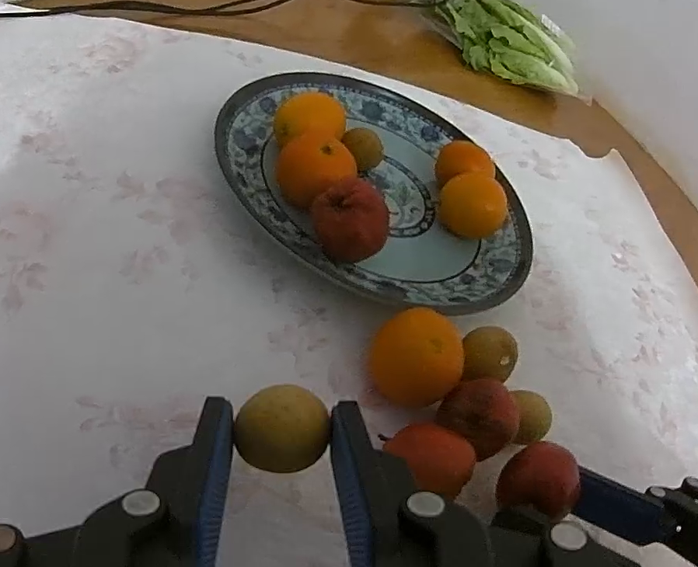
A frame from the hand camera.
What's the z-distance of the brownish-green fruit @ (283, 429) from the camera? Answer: 11.1 cm or so.
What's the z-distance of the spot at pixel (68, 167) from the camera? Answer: 18.4 cm or so.
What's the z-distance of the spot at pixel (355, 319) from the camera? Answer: 19.4 cm or so.
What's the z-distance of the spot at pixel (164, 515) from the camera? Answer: 7.2 cm or so.
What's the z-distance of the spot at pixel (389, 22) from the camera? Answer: 46.7 cm or so.
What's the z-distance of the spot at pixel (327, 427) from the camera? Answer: 11.7 cm or so.
